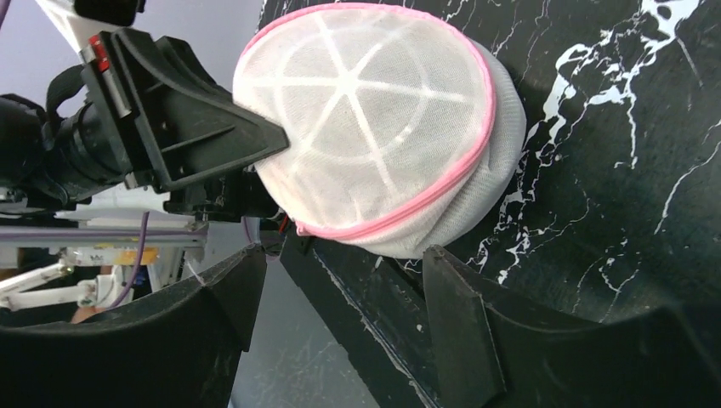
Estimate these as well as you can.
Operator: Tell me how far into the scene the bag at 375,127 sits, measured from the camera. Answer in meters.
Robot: 0.202 meters.
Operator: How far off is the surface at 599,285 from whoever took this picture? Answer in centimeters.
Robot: 22.1 centimeters.
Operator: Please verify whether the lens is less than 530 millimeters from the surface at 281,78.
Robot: Yes.
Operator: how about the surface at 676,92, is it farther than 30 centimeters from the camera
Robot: No.
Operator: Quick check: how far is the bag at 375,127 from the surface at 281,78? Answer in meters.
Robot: 0.065 meters.
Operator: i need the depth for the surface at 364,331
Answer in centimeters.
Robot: 37.6 centimeters.
